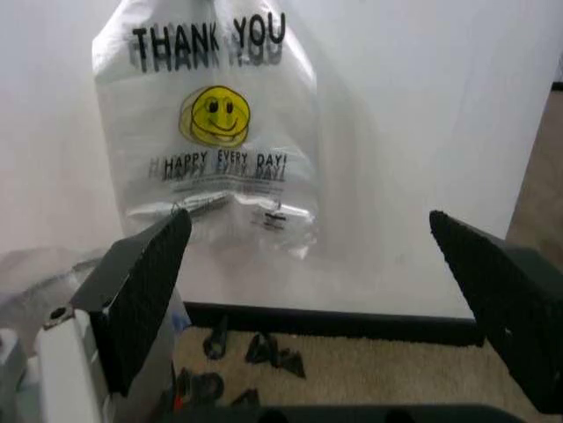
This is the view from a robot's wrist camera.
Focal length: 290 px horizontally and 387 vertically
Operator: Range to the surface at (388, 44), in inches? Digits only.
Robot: 16.6
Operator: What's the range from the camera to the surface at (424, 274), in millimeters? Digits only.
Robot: 551
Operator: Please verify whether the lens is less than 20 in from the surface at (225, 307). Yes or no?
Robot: No
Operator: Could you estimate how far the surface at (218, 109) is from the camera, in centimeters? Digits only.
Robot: 46.0
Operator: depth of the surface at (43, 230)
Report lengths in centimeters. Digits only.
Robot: 60.8
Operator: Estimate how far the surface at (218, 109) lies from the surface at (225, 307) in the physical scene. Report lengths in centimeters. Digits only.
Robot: 32.6
